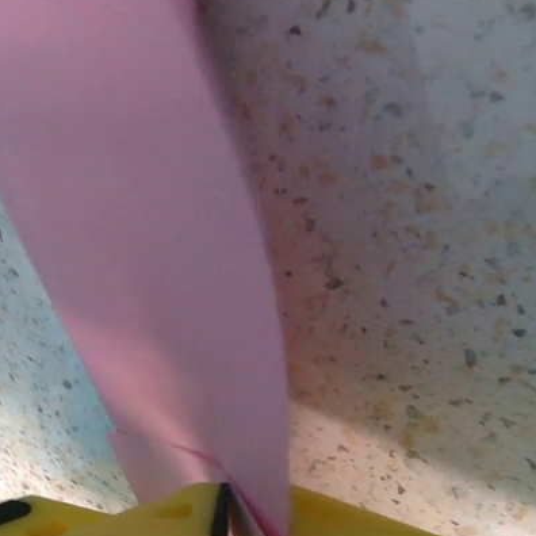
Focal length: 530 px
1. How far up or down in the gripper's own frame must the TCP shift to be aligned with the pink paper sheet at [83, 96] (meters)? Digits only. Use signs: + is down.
-0.06
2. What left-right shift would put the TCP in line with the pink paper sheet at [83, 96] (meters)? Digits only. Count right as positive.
-0.03
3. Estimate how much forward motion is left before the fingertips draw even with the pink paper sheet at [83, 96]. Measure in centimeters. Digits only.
5
